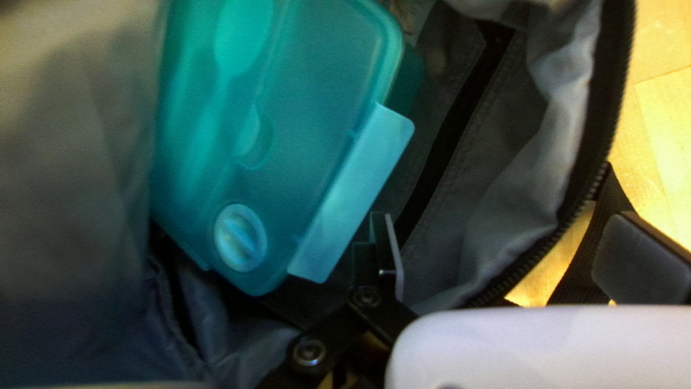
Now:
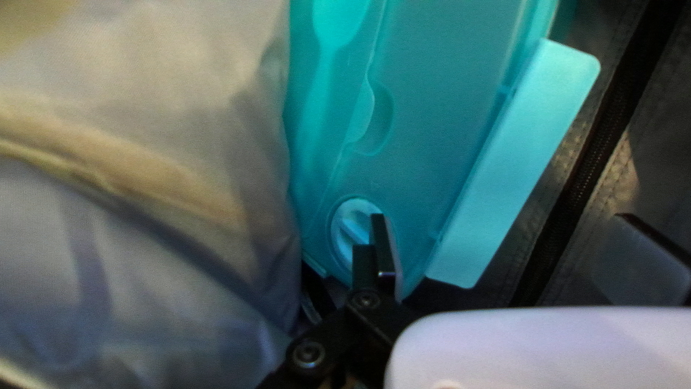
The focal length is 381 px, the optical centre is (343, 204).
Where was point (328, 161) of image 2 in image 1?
[217, 169]
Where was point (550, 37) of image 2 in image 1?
[385, 101]
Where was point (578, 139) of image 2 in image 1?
[414, 172]
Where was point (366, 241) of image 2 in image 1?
[244, 240]
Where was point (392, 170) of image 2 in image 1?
[269, 183]
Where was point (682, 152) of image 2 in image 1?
[476, 190]
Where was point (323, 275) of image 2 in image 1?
[204, 267]
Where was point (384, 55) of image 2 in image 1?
[269, 90]
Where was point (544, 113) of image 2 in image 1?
[376, 155]
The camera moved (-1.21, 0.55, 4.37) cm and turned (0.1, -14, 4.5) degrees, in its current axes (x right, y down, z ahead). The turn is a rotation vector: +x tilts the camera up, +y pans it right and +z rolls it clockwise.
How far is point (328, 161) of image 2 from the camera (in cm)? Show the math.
In image 1: (217, 169)
Lens distortion: small
Without the rotation = (217, 169) rotated by (-0.1, 14, -4.5) degrees = (312, 177)
Shift in x = 312 − 328 = -16 px
Pixels from centre = 312 − 343 = -31 px
Depth = (focal length × move right − pixels from centre × move ahead) ÷ shift = (381 × (-1.21) − (-31) × 4.37) ÷ (-16) = (-461.01 − (-135.47)) ÷ (-16) = -325.54 ÷ (-16) = 20.3 cm
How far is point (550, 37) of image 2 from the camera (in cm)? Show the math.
In image 1: (385, 101)
Lens distortion: small
Without the rotation = (385, 101) rotated by (-0.1, 14, -4.5) degrees = (475, 89)
Shift in x = 475 − 550 = -75 px
Pixels from centre = 475 − 343 = 132 px
Depth = (focal length × move right − pixels from centre × move ahead) ÷ shift = (381 × (-1.21) − 132 × 4.37) ÷ (-75) = (-461.01 − 576.84) ÷ (-75) = -1037.85 ÷ (-75) = 13.8 cm
